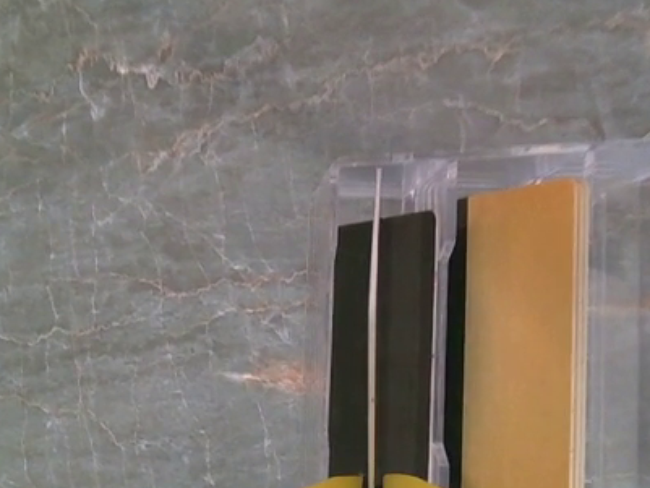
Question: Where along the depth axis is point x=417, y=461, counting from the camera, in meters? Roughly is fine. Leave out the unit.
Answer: 0.16

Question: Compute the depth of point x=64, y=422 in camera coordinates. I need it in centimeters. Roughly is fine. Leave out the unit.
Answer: 24

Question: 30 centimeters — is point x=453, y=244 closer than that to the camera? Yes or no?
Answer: yes

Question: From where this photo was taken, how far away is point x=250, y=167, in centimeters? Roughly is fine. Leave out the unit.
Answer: 23

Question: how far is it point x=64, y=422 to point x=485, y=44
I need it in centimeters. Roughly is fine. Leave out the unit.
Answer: 20

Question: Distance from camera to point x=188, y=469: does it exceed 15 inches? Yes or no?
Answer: no

